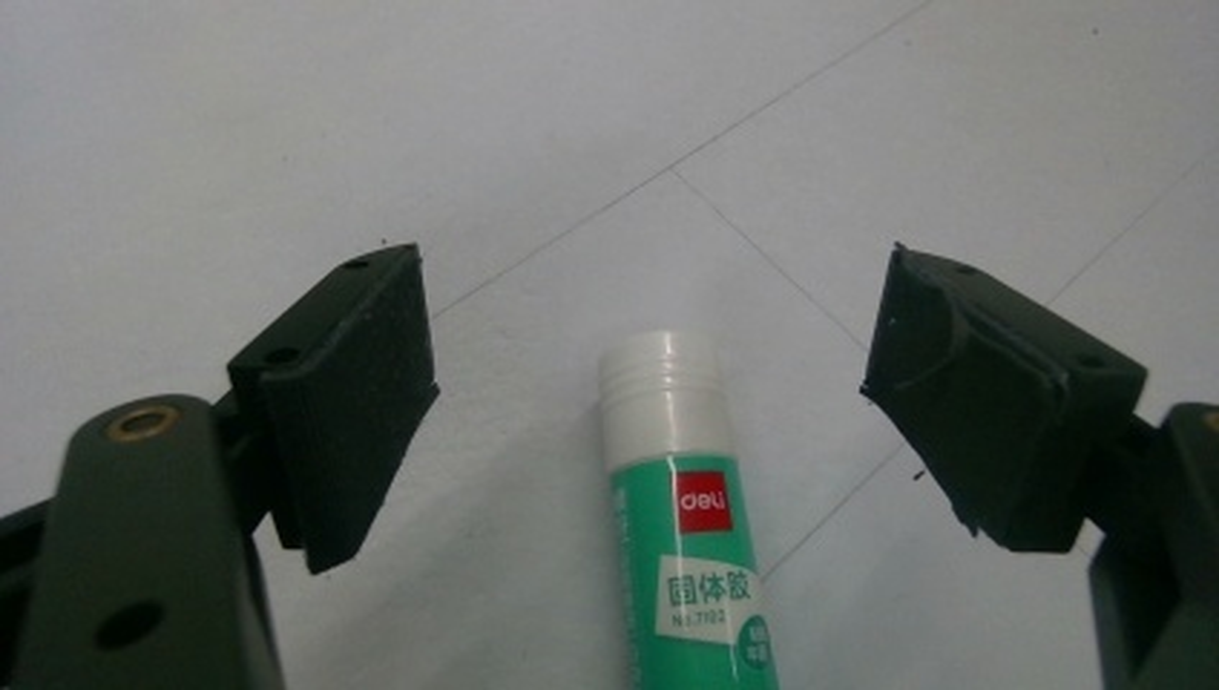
As far as I can tell, the white cap at (662, 395) is 115 millimeters from the camera.
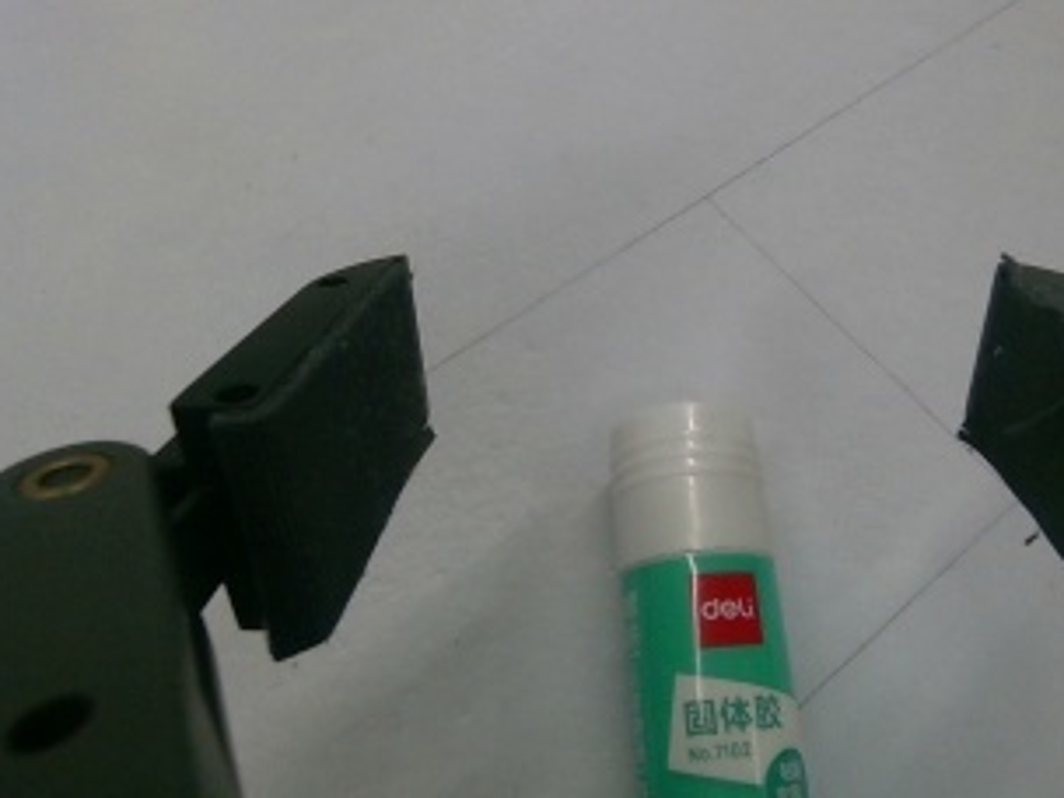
As far as I can tell, the white cap at (687, 470) is 118 millimeters from the camera.
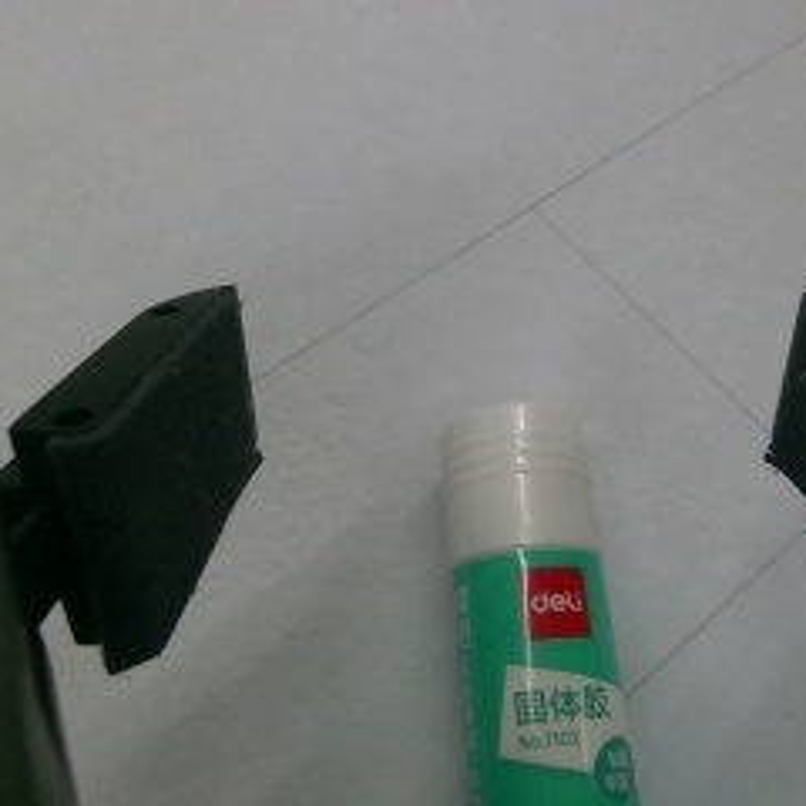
As far as I can tell, the glue stick at (549, 743) is 99 millimeters from the camera.
